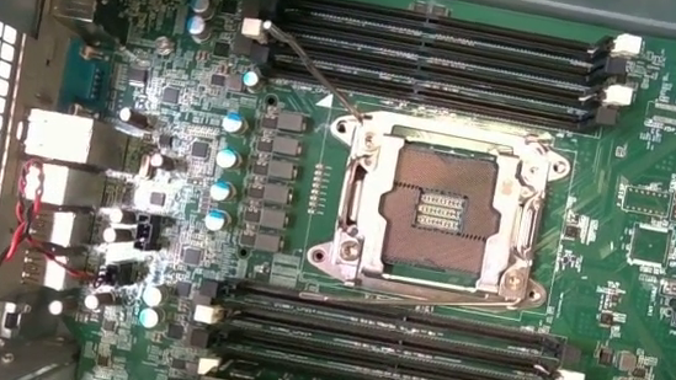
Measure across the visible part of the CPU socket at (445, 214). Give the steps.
Actual span ~ 8.3 cm
Edges: (341, 196), (537, 230)
Span in the image = sqrt((537 - 341)**2 + (230 - 196)**2) = 199 px
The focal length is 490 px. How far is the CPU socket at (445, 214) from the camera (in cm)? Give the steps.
Distance = focal length * actual span / span in the image = 490 * 8.3 / 199 = 20.4 cm
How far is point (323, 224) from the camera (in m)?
0.208
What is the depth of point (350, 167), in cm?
20.3
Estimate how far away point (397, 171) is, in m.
0.207
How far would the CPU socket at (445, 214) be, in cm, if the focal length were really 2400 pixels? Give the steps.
Distance = focal length * actual span / span in the image = 2400 * 8.3 / 199 = 100.1 cm
